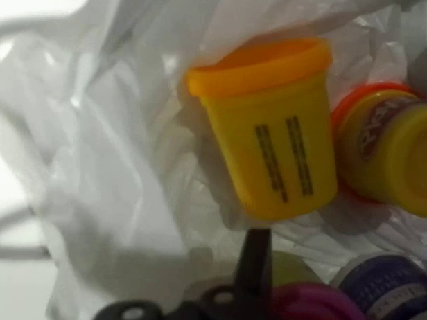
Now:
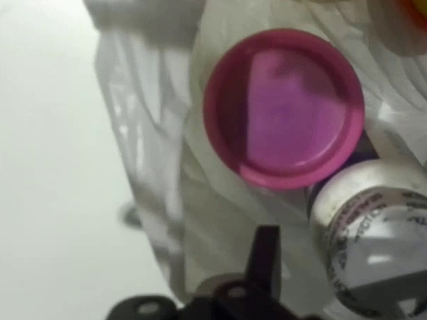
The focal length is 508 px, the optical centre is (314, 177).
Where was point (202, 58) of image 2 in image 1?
hidden
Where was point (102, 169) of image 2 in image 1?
out of view
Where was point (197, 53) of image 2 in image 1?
hidden
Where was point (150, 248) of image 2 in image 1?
out of view
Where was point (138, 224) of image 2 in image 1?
out of view
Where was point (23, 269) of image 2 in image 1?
out of view
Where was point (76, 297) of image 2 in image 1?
out of view
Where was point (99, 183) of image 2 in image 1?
out of view
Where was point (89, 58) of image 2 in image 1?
out of view
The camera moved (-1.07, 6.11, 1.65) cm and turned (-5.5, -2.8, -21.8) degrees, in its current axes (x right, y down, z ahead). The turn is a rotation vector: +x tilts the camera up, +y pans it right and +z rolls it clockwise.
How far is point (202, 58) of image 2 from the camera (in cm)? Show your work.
Match in image 1: hidden, so can't triangulate
Depth by eye ≈ 20.0 cm
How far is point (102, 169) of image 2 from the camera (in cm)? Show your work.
Match in image 1: out of view, so can't triangulate
Depth by eye ≈ 22.0 cm
